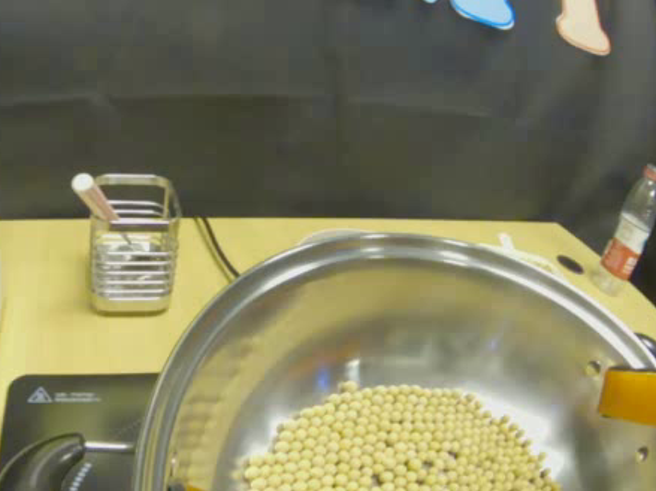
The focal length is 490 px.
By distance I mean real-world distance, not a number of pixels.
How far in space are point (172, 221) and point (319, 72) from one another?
354 millimetres

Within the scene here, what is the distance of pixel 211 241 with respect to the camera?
0.568m

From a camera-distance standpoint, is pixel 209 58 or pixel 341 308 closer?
pixel 341 308

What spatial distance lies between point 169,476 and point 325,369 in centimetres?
13.7

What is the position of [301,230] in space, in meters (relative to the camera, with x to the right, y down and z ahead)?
(-0.037, -0.023, 0.659)

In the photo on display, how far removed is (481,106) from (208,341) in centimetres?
75.8

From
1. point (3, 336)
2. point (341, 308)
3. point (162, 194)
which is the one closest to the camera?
point (341, 308)

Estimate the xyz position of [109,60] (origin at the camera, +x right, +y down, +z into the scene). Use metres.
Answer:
(-0.232, -0.252, 0.479)

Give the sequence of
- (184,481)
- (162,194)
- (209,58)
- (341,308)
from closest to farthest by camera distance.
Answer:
1. (184,481)
2. (341,308)
3. (162,194)
4. (209,58)

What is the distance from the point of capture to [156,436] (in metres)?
0.121

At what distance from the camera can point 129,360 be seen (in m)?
0.364

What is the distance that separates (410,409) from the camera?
0.252m

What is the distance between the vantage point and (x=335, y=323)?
9.68 inches

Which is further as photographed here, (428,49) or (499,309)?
(428,49)

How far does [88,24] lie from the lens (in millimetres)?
443

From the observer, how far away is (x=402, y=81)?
0.690 meters

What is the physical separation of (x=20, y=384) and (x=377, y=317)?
0.224 metres

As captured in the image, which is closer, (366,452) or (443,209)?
(366,452)

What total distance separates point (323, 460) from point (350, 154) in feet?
1.864

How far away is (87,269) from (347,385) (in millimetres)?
347

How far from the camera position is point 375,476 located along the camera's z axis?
210 mm

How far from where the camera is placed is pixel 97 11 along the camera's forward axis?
1.446ft

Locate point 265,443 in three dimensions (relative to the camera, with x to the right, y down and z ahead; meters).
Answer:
(-0.022, 0.103, 0.205)
